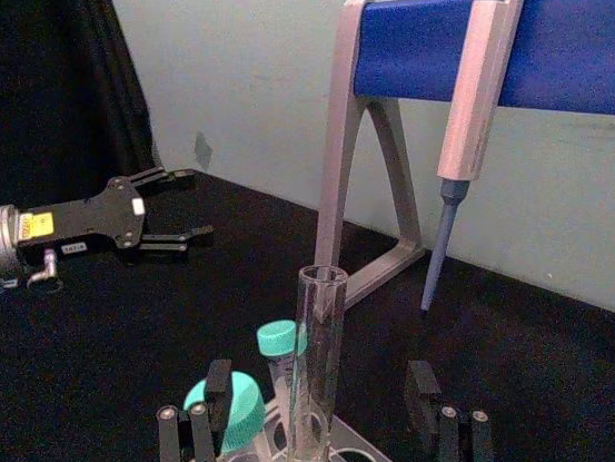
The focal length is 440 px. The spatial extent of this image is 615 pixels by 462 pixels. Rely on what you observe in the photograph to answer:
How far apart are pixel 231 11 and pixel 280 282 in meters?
0.40

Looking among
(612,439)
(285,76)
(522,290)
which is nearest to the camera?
(612,439)

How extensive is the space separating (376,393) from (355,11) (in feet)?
0.97

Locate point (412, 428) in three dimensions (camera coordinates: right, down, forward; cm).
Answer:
(7.4, 13.9, 30.7)

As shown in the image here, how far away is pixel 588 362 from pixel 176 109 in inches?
30.49

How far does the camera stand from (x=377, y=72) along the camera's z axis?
33.7 cm

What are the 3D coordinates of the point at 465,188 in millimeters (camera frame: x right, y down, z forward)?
(101, -27, 281)

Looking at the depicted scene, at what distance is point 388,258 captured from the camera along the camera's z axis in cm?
48.4

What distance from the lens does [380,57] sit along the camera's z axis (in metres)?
0.33

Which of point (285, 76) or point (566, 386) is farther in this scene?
point (285, 76)

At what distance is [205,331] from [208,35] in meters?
0.48

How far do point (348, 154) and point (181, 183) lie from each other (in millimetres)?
159

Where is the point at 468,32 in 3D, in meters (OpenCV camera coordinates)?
(0.092, -0.113, 0.251)

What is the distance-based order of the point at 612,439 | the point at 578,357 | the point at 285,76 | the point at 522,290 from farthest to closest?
the point at 285,76 → the point at 522,290 → the point at 578,357 → the point at 612,439

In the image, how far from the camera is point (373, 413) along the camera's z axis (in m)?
0.32

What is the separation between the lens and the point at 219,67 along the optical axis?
692 mm

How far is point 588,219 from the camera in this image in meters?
0.38

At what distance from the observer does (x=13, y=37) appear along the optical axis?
0.81m

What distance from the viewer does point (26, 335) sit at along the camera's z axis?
17.51 inches

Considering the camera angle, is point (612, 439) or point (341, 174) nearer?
point (612, 439)

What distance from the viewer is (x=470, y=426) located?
0.437ft

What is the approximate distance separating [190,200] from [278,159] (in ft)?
0.57

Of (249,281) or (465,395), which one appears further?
(249,281)
